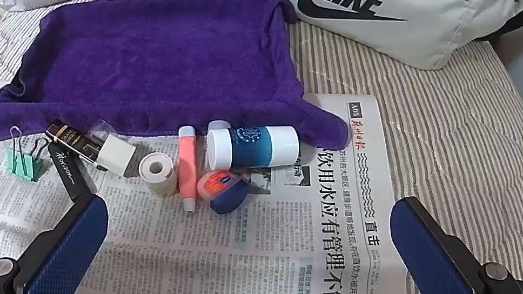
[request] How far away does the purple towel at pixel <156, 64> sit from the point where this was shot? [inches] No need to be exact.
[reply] Close to 15 inches.
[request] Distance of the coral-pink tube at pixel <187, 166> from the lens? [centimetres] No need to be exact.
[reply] The coral-pink tube at pixel <187, 166> sits about 29 centimetres away.
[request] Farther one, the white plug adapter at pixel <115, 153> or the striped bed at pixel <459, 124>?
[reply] Probably the striped bed.
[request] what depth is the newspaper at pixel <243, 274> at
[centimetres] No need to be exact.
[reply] I'd estimate 23 centimetres.
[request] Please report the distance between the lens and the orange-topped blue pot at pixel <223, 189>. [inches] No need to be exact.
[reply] Close to 10 inches.
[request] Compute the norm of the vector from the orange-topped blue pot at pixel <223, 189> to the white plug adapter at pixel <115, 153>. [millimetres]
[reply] ~103 millimetres
